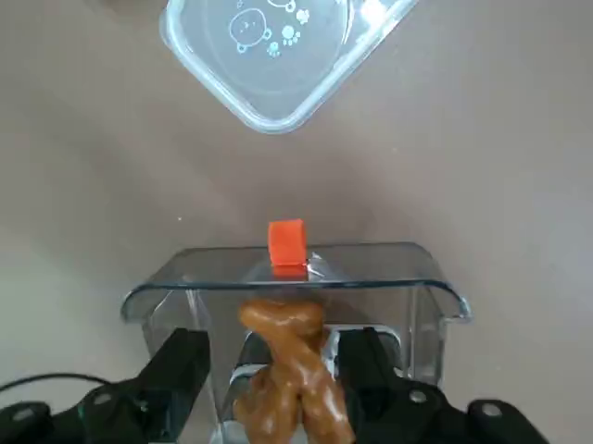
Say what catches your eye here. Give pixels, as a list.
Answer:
- clear drawer (297,277)

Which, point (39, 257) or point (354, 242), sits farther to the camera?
point (39, 257)

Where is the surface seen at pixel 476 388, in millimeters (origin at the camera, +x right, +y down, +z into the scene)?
(155, 142, 311)

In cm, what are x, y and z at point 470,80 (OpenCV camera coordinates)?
(10.9, -9.3, 22.7)

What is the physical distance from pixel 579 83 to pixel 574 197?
0.245 feet

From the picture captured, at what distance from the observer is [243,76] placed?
240mm

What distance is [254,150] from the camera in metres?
0.258

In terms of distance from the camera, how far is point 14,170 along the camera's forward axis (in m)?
0.285

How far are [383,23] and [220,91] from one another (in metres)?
0.113

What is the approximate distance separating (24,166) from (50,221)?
0.156 feet

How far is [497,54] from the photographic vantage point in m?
0.220

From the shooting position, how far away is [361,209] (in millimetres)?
265

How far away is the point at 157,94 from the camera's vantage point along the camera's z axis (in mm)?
251

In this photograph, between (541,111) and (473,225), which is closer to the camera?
(541,111)

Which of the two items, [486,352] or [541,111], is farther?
[486,352]

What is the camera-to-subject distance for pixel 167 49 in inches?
9.44

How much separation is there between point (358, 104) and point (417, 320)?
0.177 metres

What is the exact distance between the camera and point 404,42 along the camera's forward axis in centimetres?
22.3
